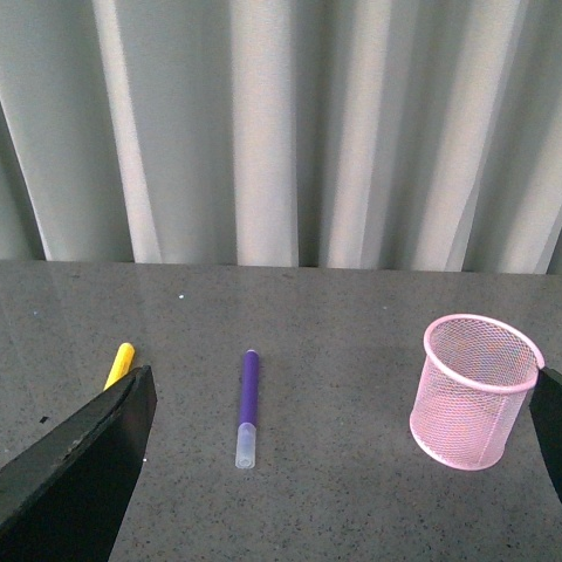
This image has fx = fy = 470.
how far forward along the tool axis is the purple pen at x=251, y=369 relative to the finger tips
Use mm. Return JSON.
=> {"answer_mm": 279}
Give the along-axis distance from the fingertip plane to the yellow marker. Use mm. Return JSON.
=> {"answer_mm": 299}
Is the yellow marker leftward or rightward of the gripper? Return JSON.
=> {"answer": "left"}
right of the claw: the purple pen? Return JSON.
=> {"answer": false}
